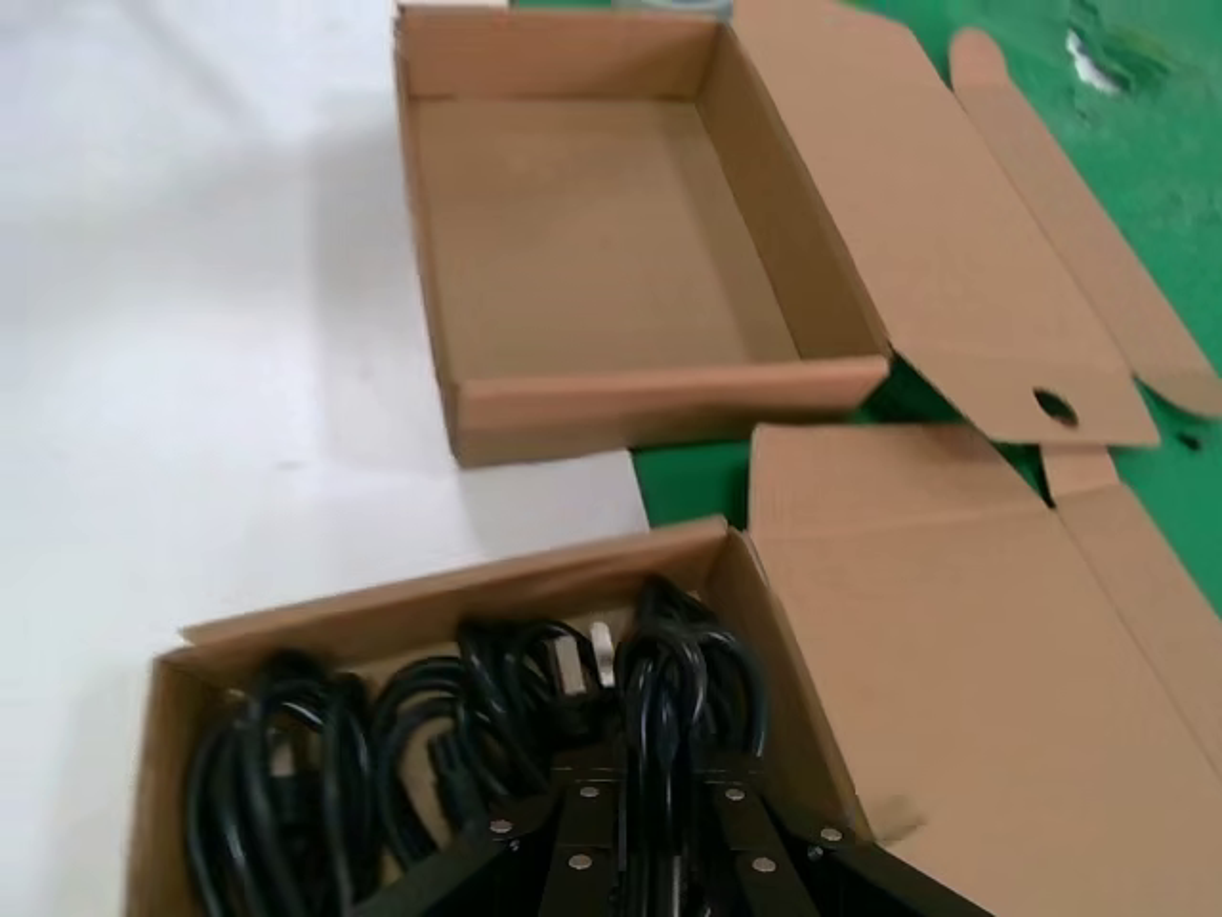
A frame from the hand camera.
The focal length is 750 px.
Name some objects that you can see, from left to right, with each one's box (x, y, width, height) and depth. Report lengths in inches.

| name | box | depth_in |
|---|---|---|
| brown cardboard box | [126, 426, 1096, 491] | 10.6 |
| brown cardboard box | [395, 0, 762, 464] | 15.6 |

